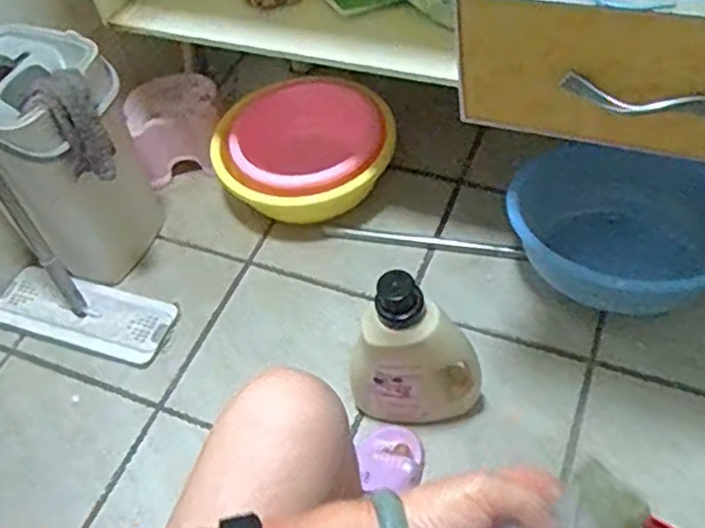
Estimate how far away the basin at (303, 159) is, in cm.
128.3
